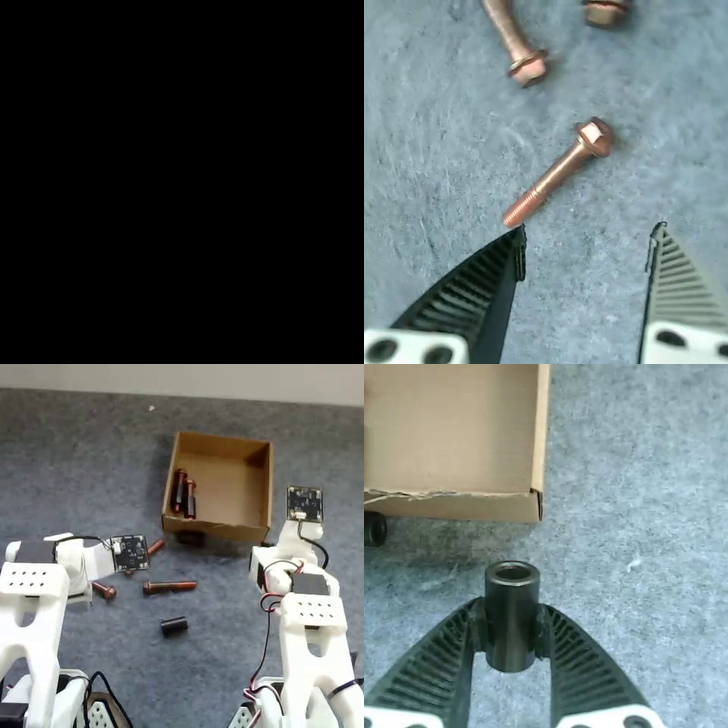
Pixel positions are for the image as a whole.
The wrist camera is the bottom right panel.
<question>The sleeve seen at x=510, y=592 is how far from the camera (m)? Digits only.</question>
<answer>0.108</answer>
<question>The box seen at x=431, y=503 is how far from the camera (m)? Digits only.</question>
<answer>0.158</answer>
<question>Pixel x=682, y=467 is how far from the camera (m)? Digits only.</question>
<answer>0.201</answer>
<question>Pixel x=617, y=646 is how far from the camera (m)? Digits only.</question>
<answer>0.182</answer>
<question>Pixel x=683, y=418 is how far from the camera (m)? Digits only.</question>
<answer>0.206</answer>
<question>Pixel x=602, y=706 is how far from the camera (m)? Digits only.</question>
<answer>0.081</answer>
